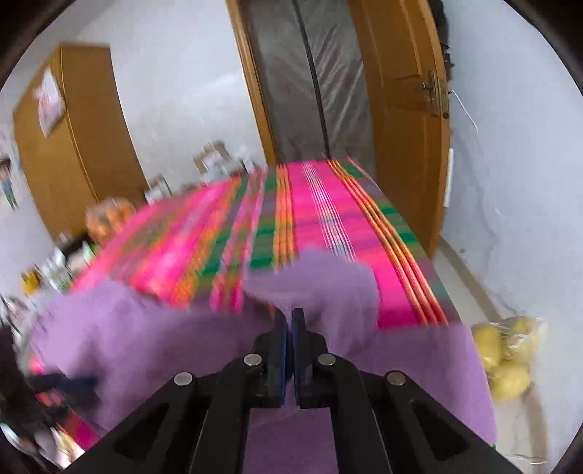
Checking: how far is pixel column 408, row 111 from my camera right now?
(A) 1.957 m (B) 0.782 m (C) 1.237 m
(B) 0.782 m
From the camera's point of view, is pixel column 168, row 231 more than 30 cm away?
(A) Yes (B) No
(A) Yes
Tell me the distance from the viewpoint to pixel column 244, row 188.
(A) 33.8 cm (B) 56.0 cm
(B) 56.0 cm
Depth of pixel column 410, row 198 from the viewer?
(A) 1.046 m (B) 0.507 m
(A) 1.046 m
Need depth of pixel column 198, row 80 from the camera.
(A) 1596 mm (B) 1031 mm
(B) 1031 mm
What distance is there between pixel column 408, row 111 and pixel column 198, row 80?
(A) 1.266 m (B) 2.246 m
(A) 1.266 m
